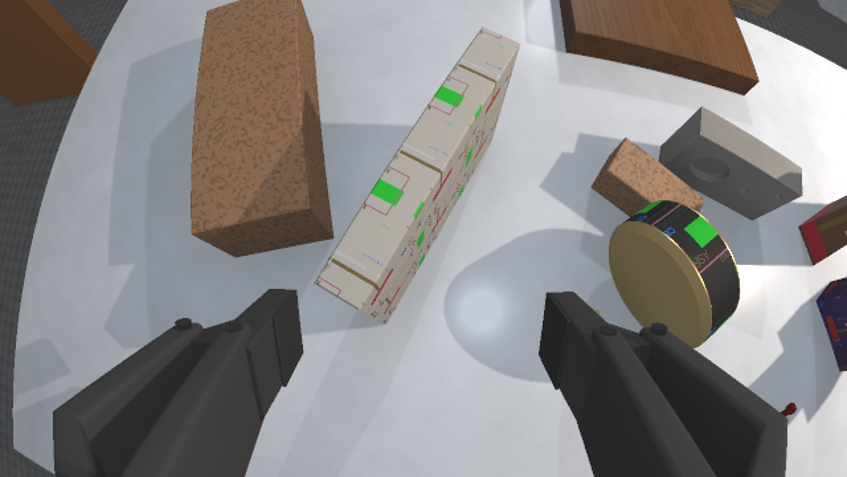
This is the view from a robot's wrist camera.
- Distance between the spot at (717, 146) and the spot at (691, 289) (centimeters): 11.0
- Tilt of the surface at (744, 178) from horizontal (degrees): 90
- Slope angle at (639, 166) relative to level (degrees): 0
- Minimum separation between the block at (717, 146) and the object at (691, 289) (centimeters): 5.4
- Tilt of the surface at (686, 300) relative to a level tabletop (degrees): 90
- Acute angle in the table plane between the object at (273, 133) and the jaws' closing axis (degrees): 79
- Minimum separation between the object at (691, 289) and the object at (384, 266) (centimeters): 9.2
